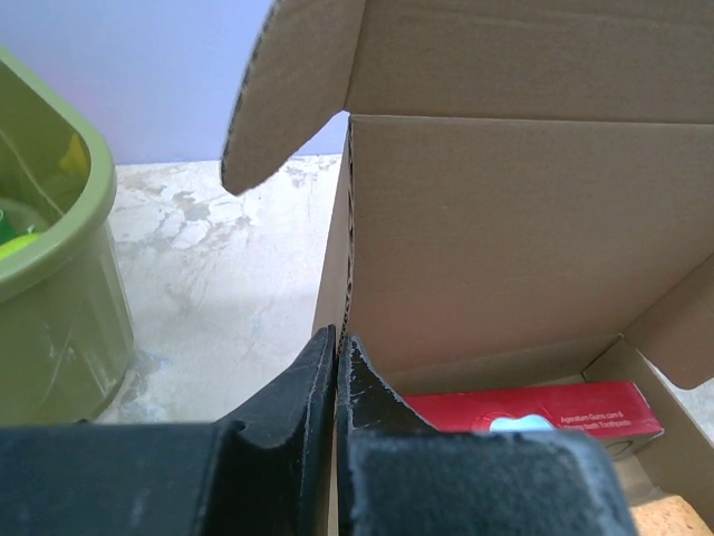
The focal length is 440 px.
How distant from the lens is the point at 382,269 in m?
0.191

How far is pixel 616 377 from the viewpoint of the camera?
0.340m

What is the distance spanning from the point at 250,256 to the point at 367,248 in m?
0.249

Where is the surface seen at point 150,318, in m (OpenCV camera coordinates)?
(-0.169, 0.037, 0.340)

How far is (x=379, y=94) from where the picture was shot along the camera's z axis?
0.418 feet

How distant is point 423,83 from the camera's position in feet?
0.424

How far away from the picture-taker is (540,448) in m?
0.033

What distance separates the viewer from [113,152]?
44.4cm

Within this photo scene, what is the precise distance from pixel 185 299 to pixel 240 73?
235 mm

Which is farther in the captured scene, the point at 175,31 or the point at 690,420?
the point at 175,31

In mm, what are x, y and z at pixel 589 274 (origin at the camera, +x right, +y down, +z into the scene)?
(129, 1, 248)

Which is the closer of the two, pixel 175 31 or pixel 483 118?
pixel 483 118

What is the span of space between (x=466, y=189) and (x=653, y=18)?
0.248 feet

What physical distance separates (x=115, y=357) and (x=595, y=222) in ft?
0.914

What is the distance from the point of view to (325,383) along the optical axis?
0.098m

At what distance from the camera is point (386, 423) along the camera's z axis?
76 mm

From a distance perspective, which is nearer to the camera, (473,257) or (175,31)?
(473,257)
